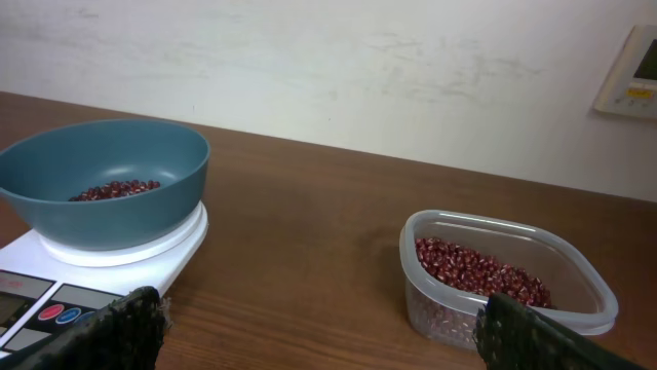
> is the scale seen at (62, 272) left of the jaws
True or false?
true
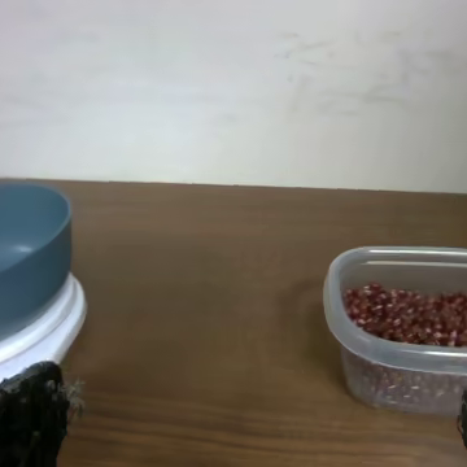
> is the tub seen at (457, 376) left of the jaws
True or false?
false
